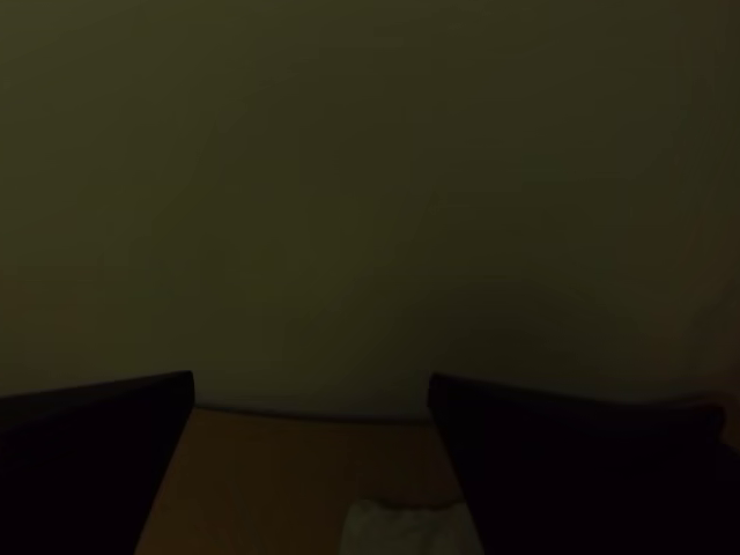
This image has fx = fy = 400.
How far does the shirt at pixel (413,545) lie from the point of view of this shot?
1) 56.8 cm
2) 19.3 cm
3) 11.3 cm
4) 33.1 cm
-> 4
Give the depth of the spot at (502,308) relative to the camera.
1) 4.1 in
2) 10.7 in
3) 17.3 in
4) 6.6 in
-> 3
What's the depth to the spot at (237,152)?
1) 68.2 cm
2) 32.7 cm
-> 2
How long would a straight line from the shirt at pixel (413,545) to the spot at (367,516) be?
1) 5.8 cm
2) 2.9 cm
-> 1
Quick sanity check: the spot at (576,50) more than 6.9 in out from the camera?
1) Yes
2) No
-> 1
